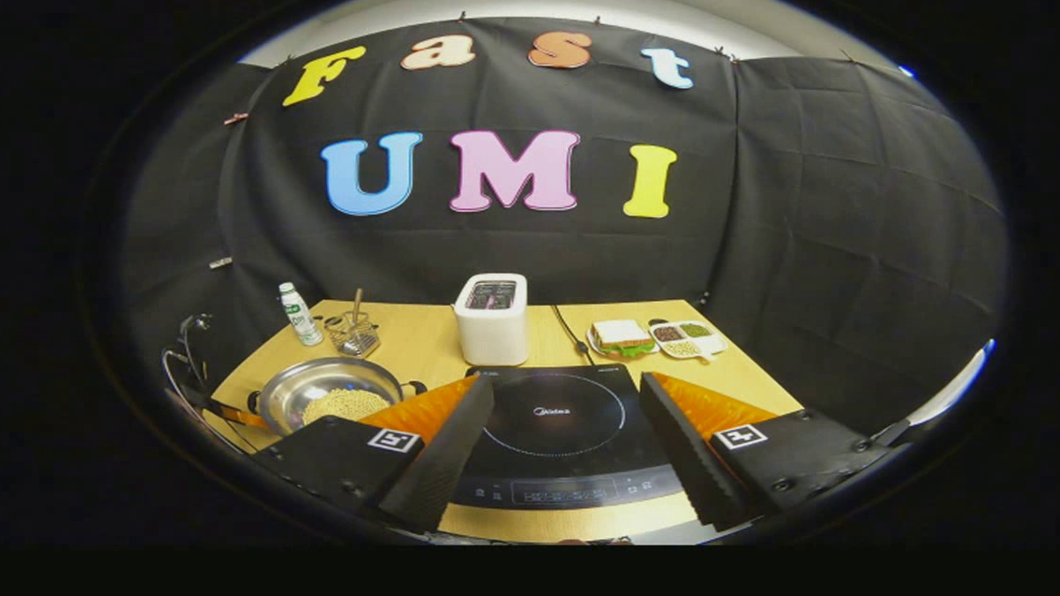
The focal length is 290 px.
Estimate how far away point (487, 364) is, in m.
0.490
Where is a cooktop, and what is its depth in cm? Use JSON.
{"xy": [553, 428], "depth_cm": 32.4}
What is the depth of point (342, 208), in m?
0.599
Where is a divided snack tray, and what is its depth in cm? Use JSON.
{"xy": [689, 337], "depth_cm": 58.1}
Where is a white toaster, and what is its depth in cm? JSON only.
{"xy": [492, 319], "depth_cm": 44.5}
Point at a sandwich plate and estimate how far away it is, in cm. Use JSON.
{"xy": [624, 337], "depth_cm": 54.7}
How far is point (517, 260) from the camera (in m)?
0.776
